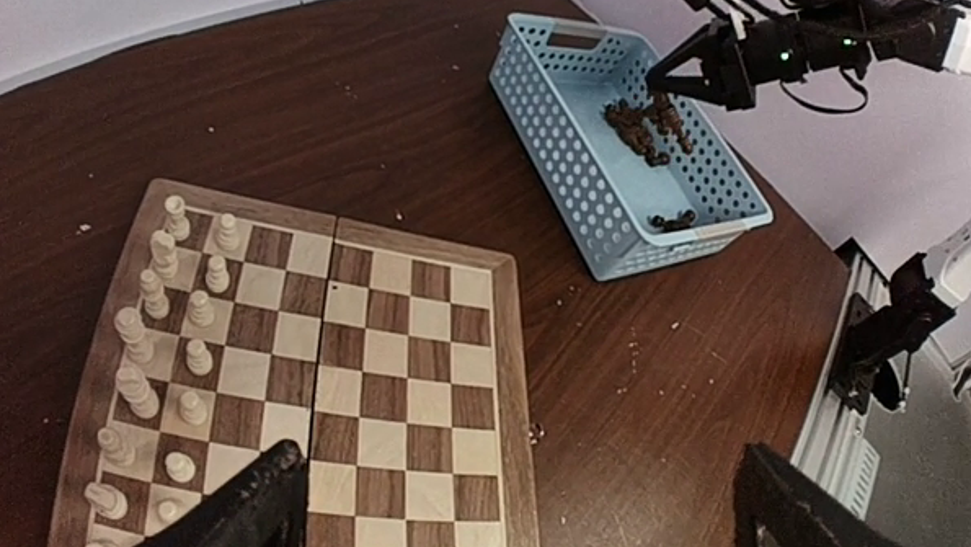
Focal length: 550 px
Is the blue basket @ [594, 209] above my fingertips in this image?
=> Yes.
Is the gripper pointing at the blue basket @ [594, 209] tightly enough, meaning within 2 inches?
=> No.
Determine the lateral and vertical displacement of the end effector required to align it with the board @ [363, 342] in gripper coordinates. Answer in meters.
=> Left: 0.103 meters and down: 0.139 meters.
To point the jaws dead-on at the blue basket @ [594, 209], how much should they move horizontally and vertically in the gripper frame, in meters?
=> Right: 0.062 meters and down: 0.120 meters.
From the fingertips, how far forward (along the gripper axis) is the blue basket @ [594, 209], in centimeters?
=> About 36.2 centimeters.
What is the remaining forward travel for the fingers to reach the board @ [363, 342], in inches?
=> About 8.0 inches.
